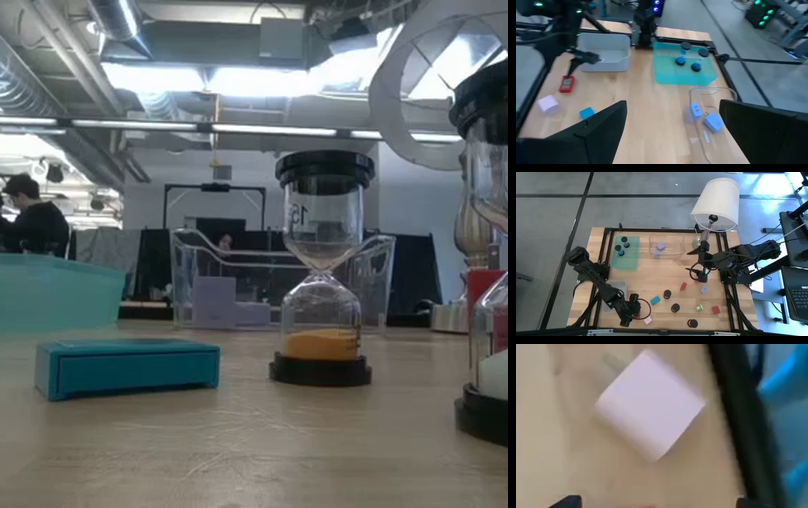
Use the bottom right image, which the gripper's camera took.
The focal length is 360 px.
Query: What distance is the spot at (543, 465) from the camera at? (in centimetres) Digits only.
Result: 18.0
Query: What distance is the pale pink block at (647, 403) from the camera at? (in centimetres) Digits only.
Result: 18.1
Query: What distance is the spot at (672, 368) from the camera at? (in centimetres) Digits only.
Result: 22.0
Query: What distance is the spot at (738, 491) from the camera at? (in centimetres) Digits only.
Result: 21.0
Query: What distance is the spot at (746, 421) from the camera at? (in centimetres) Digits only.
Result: 22.1
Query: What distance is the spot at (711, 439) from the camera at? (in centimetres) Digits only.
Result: 21.4
